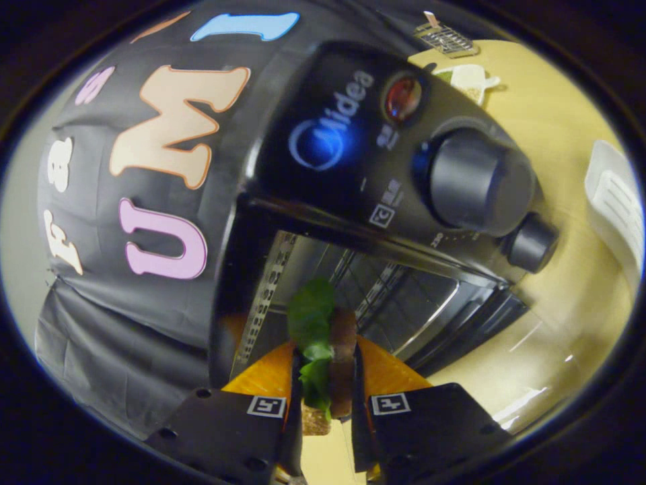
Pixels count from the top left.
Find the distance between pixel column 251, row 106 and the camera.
40.8 cm

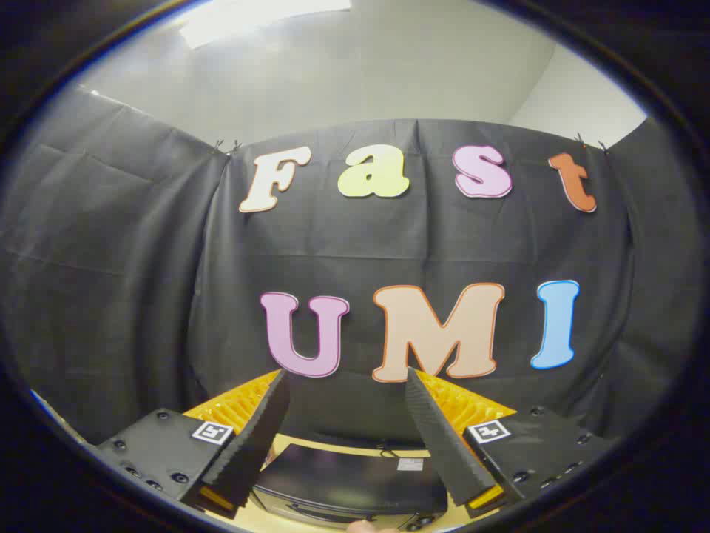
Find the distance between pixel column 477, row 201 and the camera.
64.8 cm

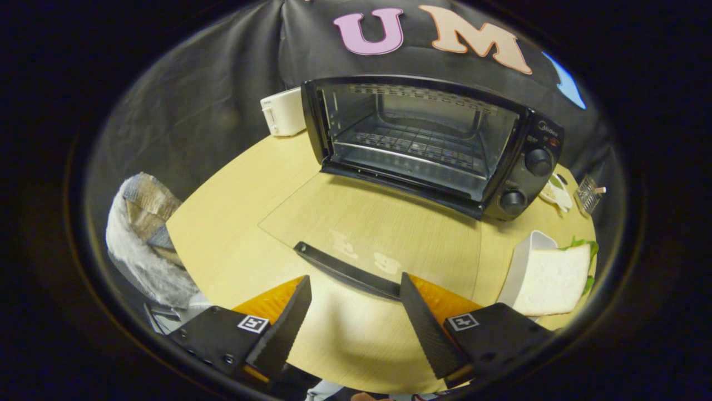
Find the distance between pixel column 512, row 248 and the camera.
19.2 cm

